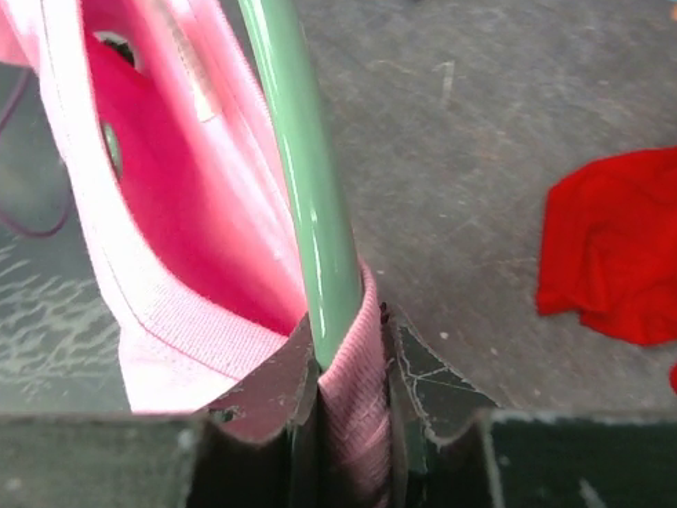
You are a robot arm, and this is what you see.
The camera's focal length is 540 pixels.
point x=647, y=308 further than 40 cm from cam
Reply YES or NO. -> YES
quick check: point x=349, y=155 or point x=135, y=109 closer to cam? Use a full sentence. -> In this photo, of point x=349, y=155 and point x=135, y=109, the one closer to the camera is point x=135, y=109.
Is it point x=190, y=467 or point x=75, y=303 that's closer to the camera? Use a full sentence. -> When point x=190, y=467 and point x=75, y=303 are compared by distance to the camera, the closer is point x=190, y=467.
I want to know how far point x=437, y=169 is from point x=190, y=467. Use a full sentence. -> Going straight from point x=437, y=169 to point x=190, y=467 covers 61.9 cm.
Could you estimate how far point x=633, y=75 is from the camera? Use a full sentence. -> The camera is separated from point x=633, y=75 by 63.6 cm.
